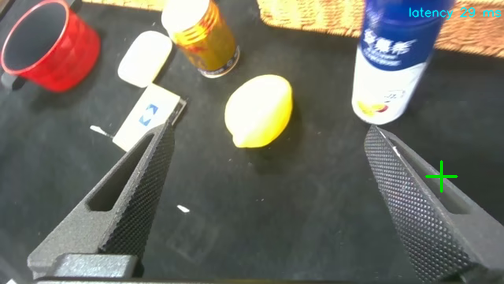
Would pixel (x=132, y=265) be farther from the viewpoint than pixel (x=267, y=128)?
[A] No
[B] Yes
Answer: A
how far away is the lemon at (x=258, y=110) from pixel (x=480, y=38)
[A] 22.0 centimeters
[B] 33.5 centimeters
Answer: A
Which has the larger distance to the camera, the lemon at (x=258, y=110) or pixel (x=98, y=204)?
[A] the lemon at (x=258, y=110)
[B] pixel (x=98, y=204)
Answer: A
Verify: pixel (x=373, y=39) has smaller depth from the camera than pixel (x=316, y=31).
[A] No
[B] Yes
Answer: B
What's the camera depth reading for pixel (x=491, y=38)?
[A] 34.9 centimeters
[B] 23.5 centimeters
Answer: B
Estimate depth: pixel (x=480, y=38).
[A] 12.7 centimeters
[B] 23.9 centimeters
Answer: B
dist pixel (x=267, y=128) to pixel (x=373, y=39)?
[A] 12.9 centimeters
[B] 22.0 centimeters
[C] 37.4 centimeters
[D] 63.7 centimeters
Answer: A
